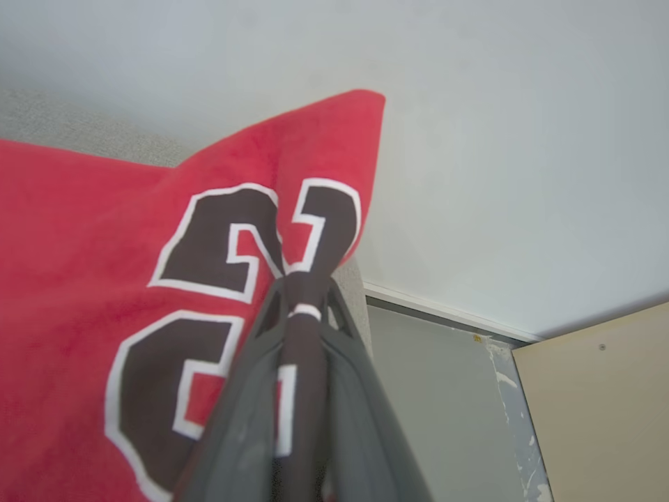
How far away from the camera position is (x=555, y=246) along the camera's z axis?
51.8 centimetres

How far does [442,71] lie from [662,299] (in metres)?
0.678

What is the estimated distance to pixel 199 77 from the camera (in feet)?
1.040

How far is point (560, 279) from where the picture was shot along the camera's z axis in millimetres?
585

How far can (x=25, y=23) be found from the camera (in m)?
0.271

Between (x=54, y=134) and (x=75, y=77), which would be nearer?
(x=54, y=134)

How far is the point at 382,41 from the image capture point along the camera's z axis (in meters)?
0.302

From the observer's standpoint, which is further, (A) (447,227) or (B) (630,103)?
(A) (447,227)

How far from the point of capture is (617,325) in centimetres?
69.0

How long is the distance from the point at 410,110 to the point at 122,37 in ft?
0.873

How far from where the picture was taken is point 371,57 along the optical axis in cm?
31.2

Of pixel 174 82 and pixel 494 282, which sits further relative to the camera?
pixel 494 282

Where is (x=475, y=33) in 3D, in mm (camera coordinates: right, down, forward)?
(118, -182, 300)

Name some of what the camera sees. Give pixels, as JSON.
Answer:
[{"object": "beige panel", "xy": [650, 390]}, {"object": "garment", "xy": [8, 278]}]

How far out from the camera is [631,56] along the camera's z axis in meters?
0.316

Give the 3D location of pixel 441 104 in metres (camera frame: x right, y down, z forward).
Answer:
(0.104, -0.143, 0.347)

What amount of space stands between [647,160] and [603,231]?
12.3cm

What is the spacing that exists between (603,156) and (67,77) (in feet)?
1.844
